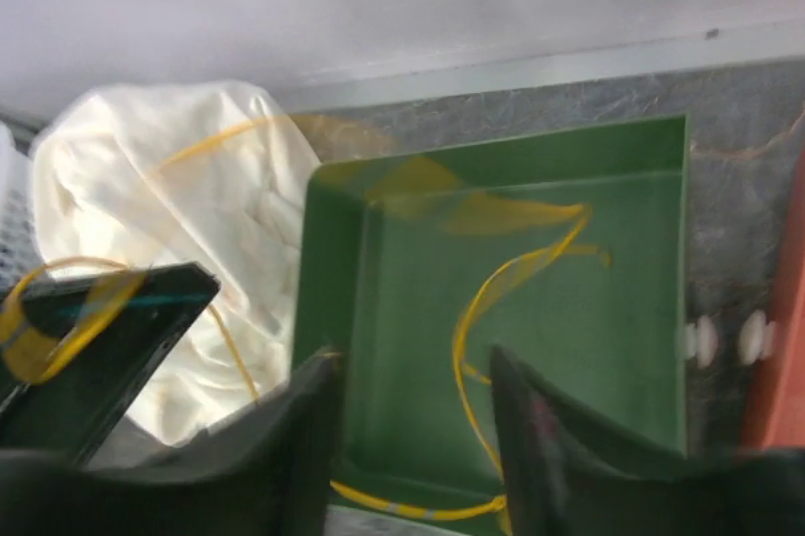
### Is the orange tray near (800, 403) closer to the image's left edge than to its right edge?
No

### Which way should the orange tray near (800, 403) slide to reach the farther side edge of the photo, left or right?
Left

